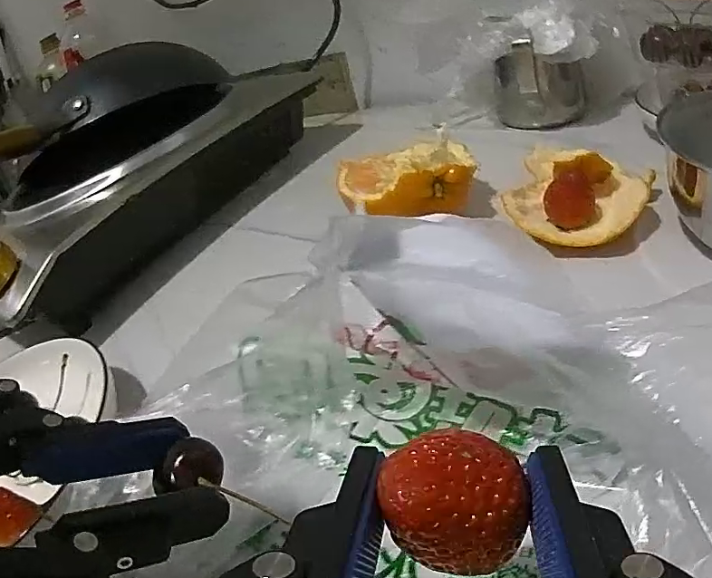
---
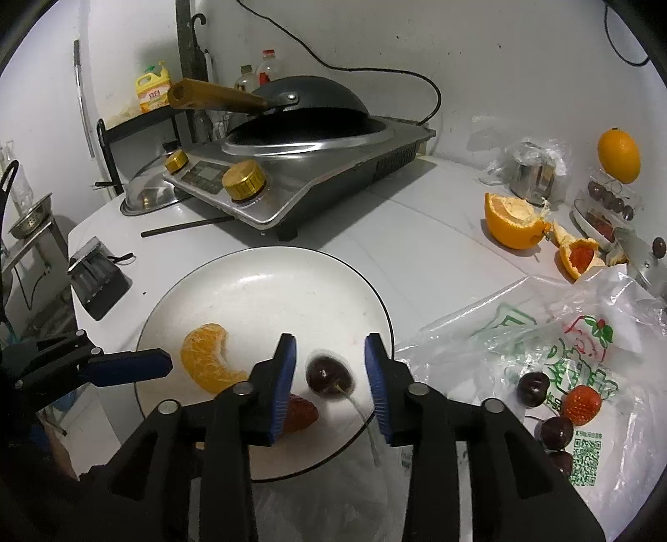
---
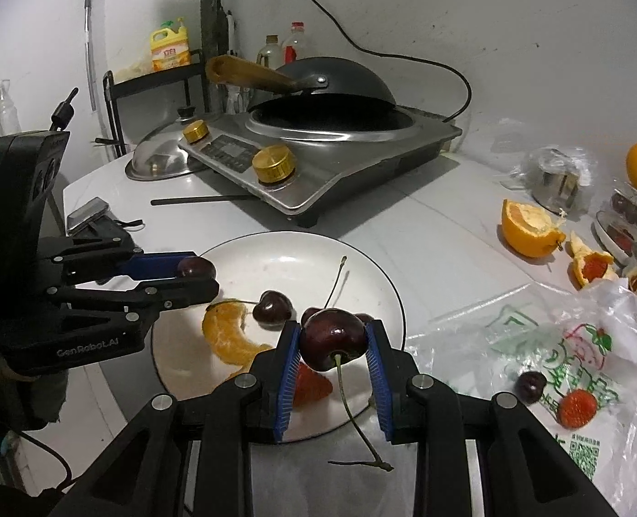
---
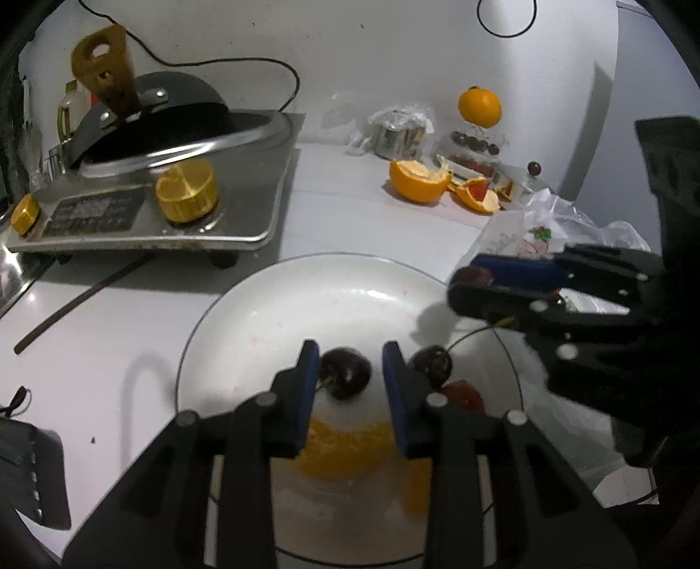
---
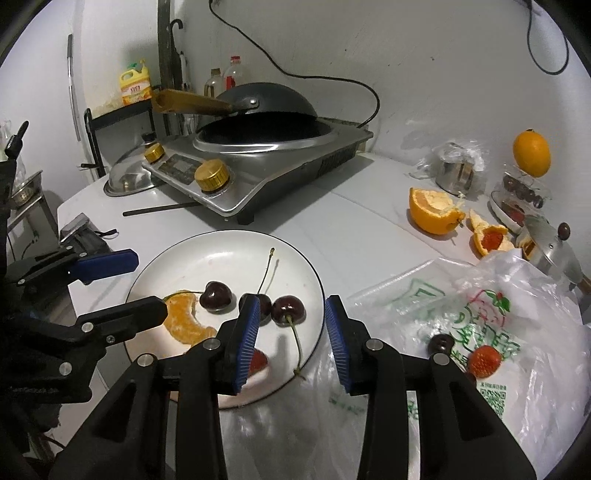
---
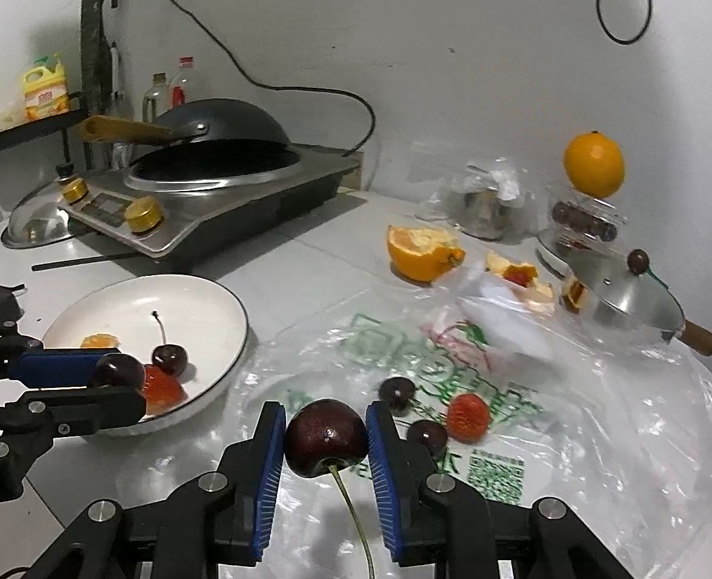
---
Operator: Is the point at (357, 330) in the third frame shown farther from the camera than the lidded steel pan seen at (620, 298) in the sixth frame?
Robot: No
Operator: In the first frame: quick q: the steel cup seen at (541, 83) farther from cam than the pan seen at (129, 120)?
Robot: No
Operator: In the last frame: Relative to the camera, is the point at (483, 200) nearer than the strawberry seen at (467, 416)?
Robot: No
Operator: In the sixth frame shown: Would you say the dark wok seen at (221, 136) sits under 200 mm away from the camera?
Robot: No
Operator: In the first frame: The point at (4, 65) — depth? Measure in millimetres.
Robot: 948 mm
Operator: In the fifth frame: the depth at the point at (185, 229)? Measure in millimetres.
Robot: 308 mm
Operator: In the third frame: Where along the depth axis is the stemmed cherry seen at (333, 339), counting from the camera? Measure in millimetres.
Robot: 107 mm
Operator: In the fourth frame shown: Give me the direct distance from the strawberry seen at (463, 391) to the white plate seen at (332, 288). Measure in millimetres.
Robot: 108 mm
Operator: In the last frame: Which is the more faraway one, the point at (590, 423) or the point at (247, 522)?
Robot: The point at (590, 423)
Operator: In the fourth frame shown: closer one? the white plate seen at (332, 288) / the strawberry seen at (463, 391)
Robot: The strawberry
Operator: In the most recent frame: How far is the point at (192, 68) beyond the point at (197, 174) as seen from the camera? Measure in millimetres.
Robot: 260 mm
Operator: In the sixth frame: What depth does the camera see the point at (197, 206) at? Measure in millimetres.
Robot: 371 mm
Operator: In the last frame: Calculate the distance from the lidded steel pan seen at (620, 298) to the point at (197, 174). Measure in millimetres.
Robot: 517 mm
